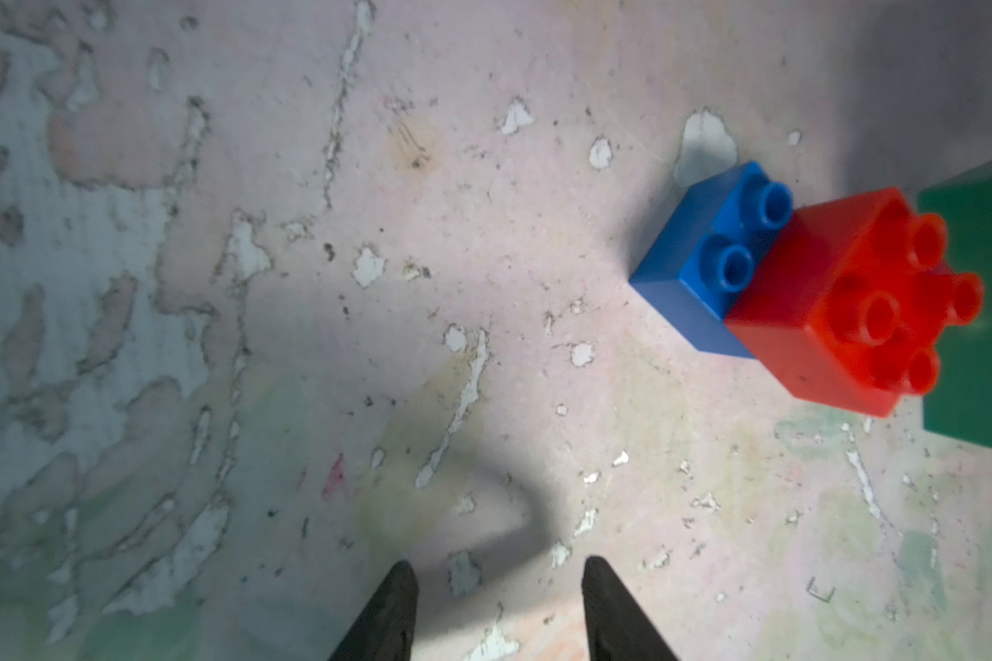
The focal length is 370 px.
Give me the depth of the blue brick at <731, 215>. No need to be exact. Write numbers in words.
Eighty-three millimetres
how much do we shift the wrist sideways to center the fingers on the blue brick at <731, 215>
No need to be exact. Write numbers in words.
Right by fifty-two millimetres
